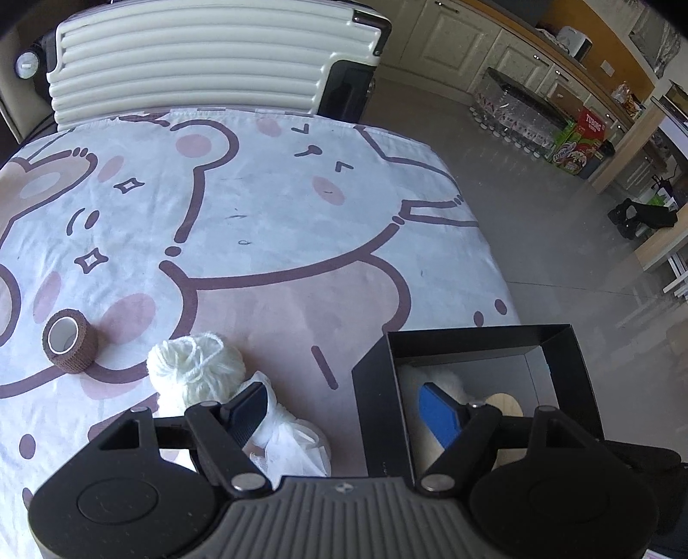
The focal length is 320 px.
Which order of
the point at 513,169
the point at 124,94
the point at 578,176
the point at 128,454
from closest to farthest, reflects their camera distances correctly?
the point at 128,454 → the point at 124,94 → the point at 513,169 → the point at 578,176

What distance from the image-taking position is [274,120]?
1.206 ft

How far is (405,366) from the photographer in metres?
0.238

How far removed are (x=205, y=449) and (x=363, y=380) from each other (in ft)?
0.480

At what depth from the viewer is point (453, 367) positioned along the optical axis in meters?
0.259

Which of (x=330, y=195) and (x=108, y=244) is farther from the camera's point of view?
(x=330, y=195)

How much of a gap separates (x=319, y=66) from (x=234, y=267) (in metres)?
0.310

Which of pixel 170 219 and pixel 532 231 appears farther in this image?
pixel 532 231

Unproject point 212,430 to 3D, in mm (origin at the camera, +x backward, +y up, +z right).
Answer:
(-80, -33, -37)

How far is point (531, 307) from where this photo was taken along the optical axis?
618mm

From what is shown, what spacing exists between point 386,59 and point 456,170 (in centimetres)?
64.4

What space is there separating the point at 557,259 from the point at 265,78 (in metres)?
0.850

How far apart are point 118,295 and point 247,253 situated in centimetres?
11.9

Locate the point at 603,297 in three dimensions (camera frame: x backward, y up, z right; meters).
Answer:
(-0.772, 0.049, 0.834)

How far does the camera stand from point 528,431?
0.269 feet

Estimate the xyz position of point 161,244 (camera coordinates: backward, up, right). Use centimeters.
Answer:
(-24.8, 6.0, -16.3)

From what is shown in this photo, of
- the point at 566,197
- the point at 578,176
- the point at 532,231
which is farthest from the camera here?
the point at 578,176

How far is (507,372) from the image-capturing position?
0.919 feet

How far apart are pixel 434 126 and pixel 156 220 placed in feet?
3.319

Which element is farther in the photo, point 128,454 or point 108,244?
point 108,244

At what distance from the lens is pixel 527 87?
1054mm

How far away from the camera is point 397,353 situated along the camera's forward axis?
21.2cm

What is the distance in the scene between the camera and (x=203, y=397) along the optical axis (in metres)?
0.167
